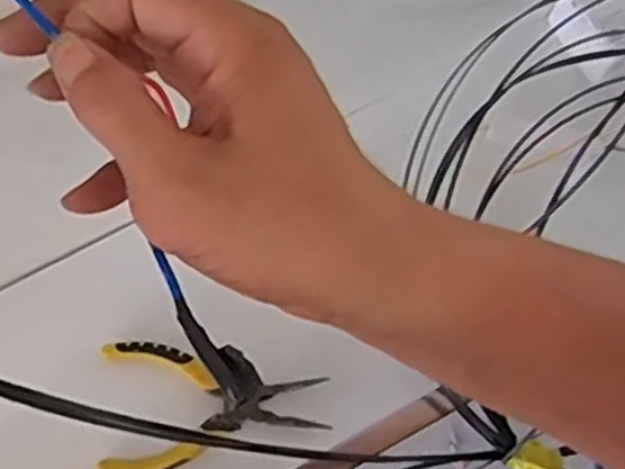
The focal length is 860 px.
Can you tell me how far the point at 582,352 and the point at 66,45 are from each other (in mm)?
195

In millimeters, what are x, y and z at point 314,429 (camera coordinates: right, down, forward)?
(1, 131, 570)

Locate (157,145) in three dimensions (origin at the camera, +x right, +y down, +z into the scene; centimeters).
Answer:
(-4.5, -2.6, 24.9)

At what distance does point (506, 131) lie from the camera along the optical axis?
629mm

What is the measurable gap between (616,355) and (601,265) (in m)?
0.032

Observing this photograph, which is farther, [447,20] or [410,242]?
[447,20]

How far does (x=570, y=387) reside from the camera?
29.7 centimetres

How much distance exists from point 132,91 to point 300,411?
0.356m

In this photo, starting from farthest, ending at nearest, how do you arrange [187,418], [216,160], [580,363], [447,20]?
[447,20]
[187,418]
[580,363]
[216,160]

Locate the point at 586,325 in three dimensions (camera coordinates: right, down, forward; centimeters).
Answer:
(9.0, 3.0, 28.5)

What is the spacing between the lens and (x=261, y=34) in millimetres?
263

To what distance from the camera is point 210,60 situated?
0.855 feet

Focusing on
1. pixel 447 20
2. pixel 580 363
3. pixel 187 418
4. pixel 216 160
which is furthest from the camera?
pixel 447 20

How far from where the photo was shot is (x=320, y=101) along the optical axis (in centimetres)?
27.5

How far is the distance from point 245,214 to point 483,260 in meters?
0.078

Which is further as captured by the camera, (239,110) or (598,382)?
(598,382)

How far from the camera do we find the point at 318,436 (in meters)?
0.571

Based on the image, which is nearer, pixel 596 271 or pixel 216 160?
pixel 216 160

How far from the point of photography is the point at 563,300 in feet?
0.926

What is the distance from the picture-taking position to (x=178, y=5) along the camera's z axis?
0.259m

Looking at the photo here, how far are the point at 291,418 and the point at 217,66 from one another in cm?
35.7

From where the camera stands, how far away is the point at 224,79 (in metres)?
0.258

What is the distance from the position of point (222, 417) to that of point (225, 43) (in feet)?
1.186
